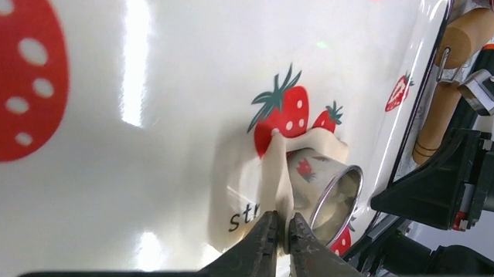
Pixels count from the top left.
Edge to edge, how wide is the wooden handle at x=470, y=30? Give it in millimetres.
38 mm

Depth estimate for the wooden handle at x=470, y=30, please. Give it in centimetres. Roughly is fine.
31 cm

